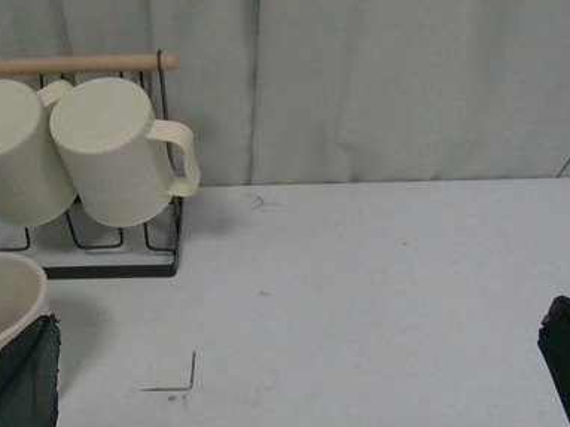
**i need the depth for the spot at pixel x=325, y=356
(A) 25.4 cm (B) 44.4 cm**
(B) 44.4 cm

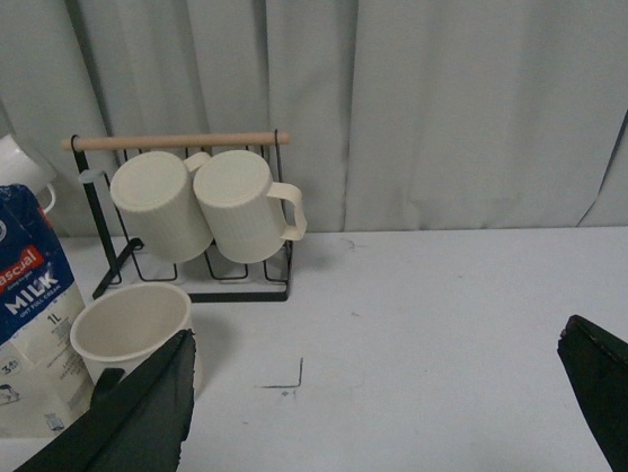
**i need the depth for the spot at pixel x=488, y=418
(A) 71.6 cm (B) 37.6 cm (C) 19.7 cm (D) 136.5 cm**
(B) 37.6 cm

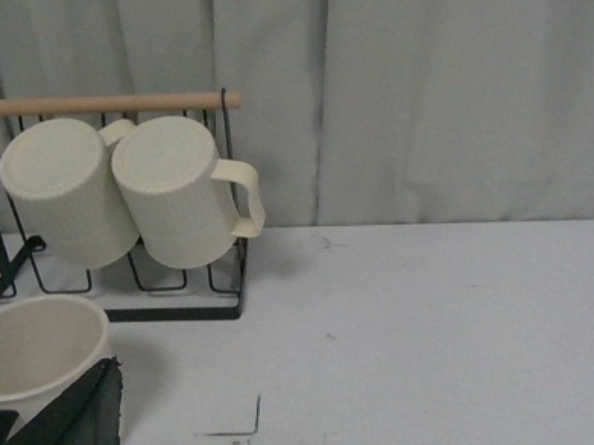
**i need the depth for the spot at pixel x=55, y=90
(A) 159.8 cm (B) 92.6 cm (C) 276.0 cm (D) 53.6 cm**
(D) 53.6 cm

